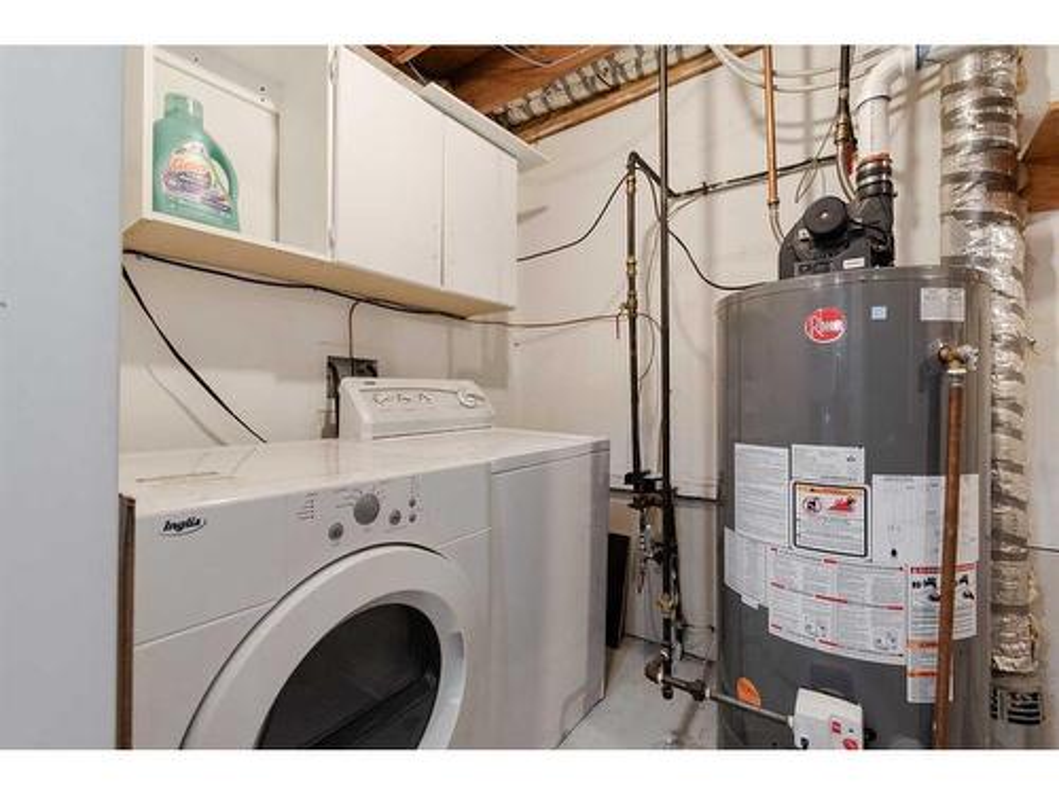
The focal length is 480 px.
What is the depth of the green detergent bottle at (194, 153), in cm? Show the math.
Edge pixels: (195, 99), (194, 222)
True span ≈ 25.3 cm
Span in pixels = sqrt((195 - 194)^2 + (222 - 99)^2) = 123 px
Depth = focal length * true span / span in pixels = 480 * 25.3 / 123 = 98.7 cm
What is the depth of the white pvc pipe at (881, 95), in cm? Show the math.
Edge pixels: (898, 47), (861, 159)
True span ≈ 25.4 cm
Span in pixels = sqrt((898 - 861)^2 + (159 - 47)^2) = 118 px
Depth = focal length * true span / span in pixels = 480 * 25.4 / 118 = 103.3 cm
